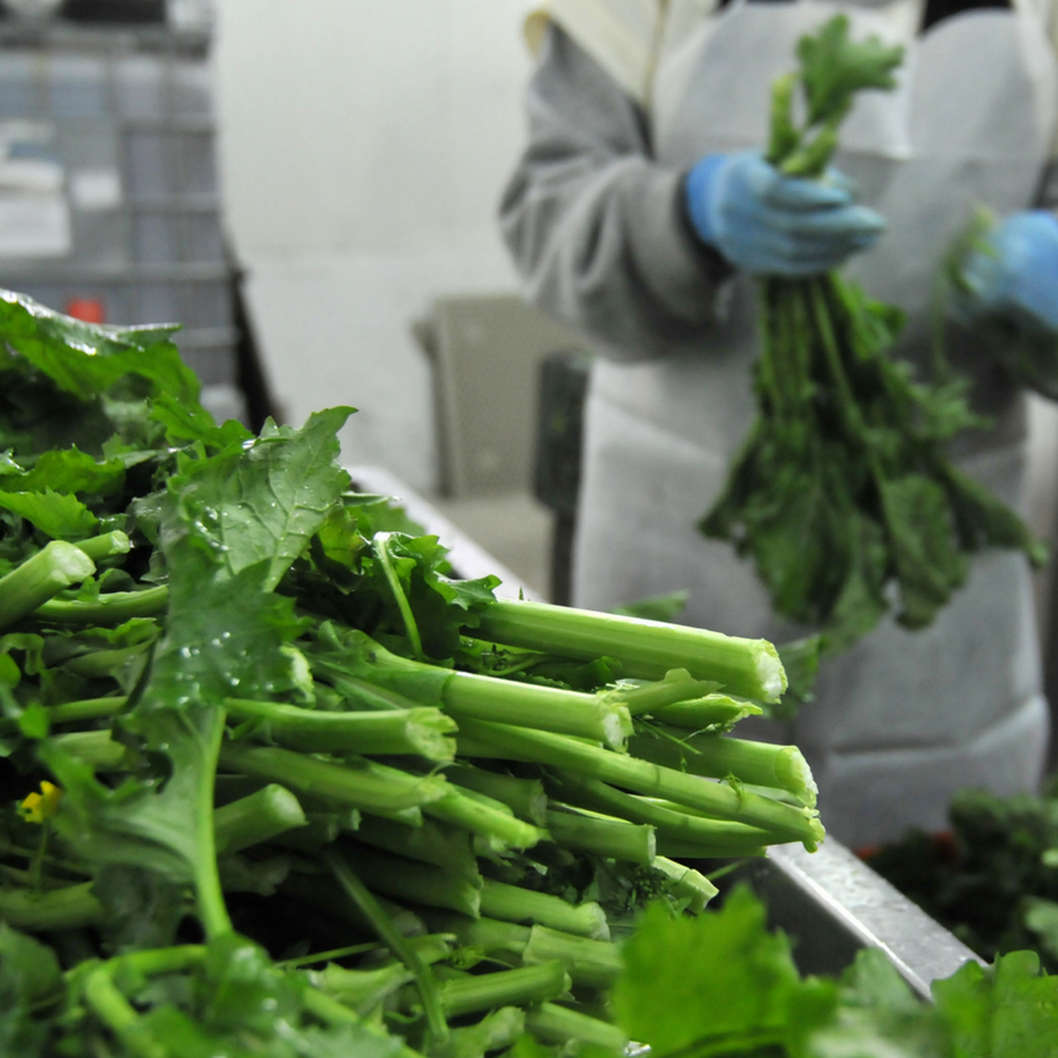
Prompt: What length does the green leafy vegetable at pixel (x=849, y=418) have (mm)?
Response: 387

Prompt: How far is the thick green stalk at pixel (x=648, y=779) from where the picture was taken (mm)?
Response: 614

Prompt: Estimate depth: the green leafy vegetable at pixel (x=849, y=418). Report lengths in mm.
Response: 1068

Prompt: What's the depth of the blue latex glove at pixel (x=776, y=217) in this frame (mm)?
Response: 1085

